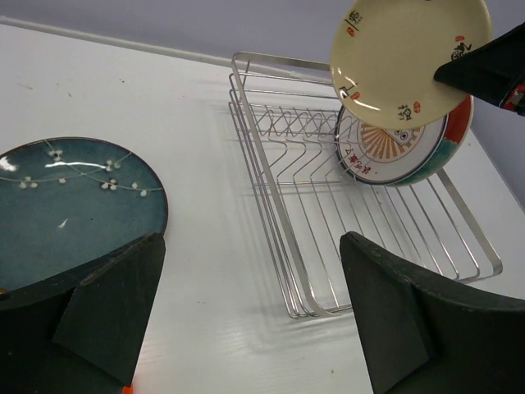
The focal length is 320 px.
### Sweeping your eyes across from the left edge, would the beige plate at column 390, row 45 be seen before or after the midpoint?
After

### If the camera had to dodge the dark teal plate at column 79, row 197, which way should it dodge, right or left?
Right

